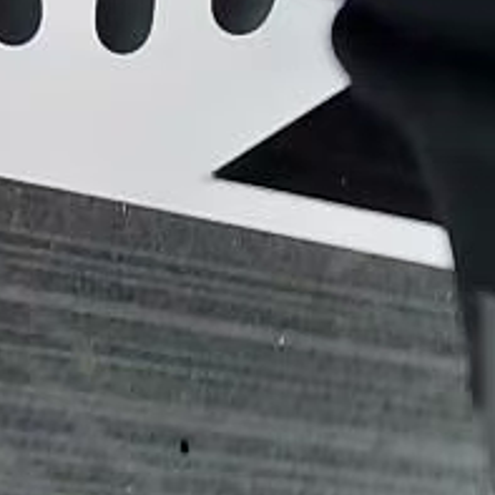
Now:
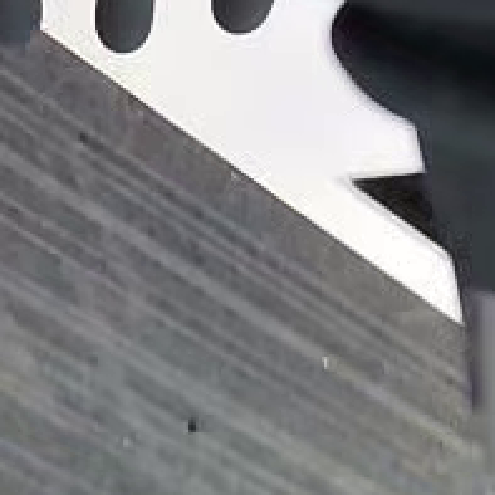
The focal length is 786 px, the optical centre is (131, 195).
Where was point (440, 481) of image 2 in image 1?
[435, 403]
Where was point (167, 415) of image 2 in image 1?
[156, 448]
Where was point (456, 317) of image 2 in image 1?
[383, 249]
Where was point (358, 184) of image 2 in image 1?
[223, 172]
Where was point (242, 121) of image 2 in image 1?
[101, 161]
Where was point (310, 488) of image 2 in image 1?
[318, 460]
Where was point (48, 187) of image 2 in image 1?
out of view
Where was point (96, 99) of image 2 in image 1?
out of view
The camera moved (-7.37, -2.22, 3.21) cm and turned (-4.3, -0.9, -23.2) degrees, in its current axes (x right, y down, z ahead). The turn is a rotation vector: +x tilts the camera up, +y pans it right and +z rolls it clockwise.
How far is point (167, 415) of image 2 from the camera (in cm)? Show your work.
In image 1: (156, 448)
Lens distortion: small
Corrected for the turn = (156, 448) rotated by (4.3, 0.9, 23.2) degrees = (79, 378)
Disparity in x = 79 - 167 = -88 px
Pixels from centre = 79 - 131 = -52 px
Depth = (focal length × move right - pixels from centre × move ahead) / disparity = (786 × (-7.37) - (-52) × 3.21) / (-88) = (-5792.82 - (-166.92)) / (-88) = -5625.9 / (-88) = 63.9 cm
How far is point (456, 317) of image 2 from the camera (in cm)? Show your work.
In image 1: (383, 249)
Lens distortion: small
Corrected for the turn = (383, 249) rotated by (4.3, 0.9, 23.2) degrees = (365, 289)
Disparity in x = 365 - 456 = -91 px
Pixels from centre = 365 - 131 = 234 px
Depth = (focal length × move right - pixels from centre × move ahead) / disparity = (786 × (-7.37) - 234 × 3.21) / (-91) = (-5792.82 - 751.14) / (-91) = -6543.96 / (-91) = 71.9 cm
